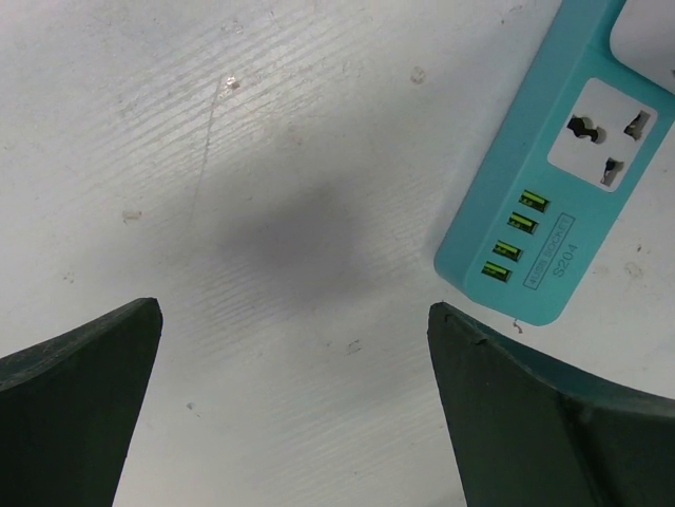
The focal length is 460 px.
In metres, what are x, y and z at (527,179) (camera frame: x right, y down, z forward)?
(0.073, -0.029, 0.181)

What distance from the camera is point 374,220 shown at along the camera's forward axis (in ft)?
0.688

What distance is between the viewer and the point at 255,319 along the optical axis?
8.46 inches

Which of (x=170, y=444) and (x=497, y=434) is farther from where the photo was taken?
(x=170, y=444)

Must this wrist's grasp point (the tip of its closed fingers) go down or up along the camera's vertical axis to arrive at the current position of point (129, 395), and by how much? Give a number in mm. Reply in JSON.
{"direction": "down", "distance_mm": 20}

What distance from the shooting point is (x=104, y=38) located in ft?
0.577

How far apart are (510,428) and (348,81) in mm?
150

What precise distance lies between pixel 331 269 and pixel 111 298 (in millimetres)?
103

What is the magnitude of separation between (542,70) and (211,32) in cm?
13.3

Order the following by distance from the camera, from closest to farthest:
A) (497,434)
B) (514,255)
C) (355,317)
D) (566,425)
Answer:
(566,425) < (497,434) < (514,255) < (355,317)

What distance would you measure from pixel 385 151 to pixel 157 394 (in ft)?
0.521

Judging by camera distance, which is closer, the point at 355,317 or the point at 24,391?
the point at 24,391

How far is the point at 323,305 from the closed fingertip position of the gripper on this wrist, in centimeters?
6.9

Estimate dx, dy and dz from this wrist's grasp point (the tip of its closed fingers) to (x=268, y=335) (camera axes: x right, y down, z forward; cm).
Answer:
(-1.9, 2.1, 6.9)

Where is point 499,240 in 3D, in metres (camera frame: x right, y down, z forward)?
(0.064, -0.005, 0.187)

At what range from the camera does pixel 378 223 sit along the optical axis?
0.210m

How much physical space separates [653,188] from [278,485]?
23.8 centimetres

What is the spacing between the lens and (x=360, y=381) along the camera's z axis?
0.757 feet

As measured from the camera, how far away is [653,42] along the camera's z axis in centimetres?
14.8

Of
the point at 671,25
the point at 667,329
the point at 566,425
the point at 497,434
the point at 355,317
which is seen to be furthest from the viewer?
the point at 667,329

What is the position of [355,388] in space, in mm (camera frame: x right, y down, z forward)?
(9, 68, 231)

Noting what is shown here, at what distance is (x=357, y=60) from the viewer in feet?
0.626

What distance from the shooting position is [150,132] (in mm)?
187

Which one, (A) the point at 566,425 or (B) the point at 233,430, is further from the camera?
(B) the point at 233,430

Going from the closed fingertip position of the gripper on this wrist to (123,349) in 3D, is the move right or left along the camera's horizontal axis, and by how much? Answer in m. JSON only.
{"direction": "left", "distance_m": 0.042}

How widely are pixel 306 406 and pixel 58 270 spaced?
13.4cm

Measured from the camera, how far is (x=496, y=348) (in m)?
0.102
